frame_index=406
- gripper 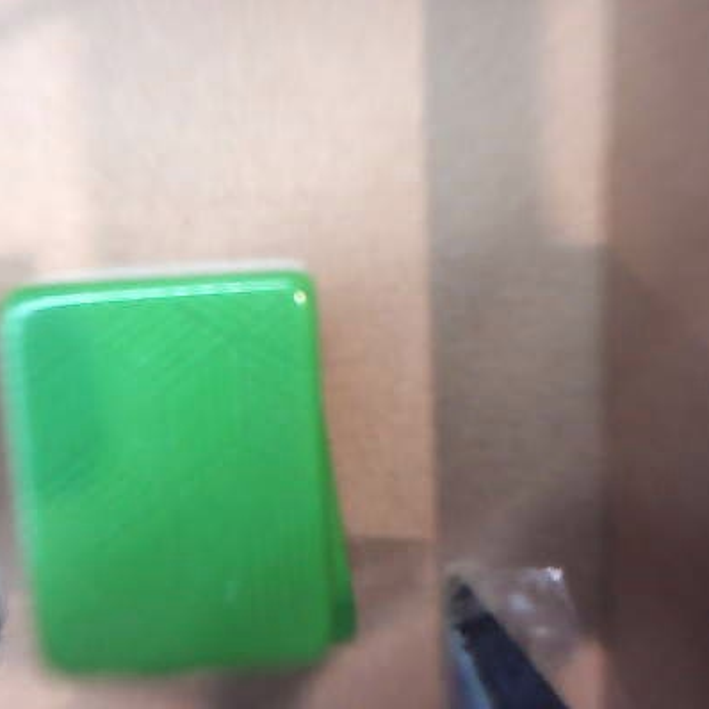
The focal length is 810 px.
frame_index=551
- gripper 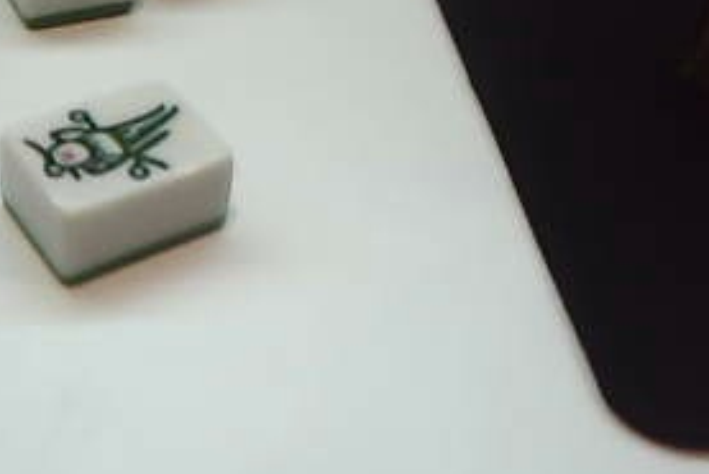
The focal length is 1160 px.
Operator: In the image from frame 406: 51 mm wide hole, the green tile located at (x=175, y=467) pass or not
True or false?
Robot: True
